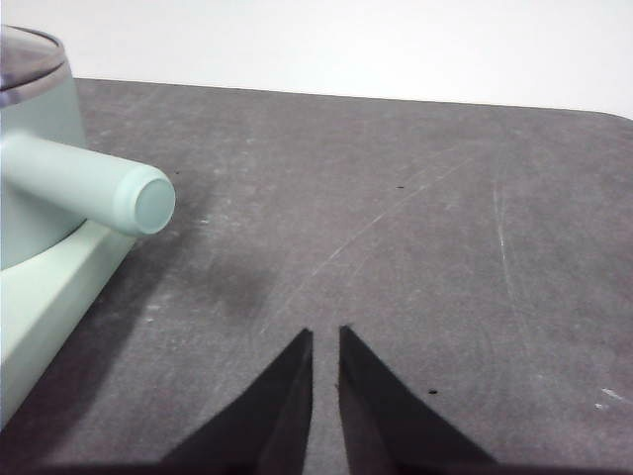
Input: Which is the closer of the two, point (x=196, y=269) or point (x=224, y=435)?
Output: Point (x=224, y=435).
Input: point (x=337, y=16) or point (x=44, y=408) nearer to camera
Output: Point (x=44, y=408).
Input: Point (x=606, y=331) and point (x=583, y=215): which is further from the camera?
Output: Point (x=583, y=215).
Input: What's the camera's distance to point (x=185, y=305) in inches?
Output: Approximately 11.6 inches.
